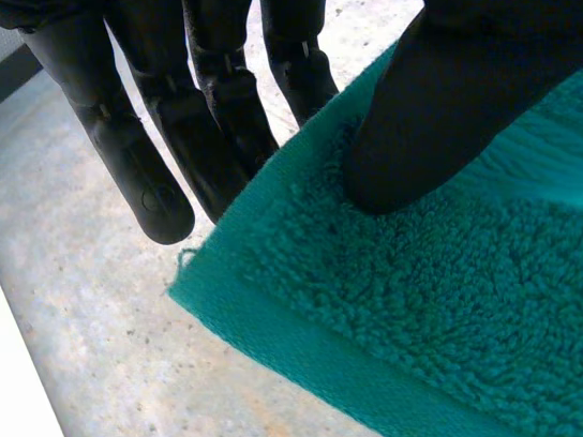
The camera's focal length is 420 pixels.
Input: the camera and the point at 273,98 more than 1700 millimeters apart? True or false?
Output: False.
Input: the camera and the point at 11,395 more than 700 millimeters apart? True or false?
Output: False.
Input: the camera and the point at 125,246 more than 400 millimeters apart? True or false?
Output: True.
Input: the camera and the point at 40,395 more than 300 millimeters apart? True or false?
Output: True.
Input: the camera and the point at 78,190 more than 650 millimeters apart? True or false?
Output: True.
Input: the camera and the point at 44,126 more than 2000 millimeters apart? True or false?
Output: False.
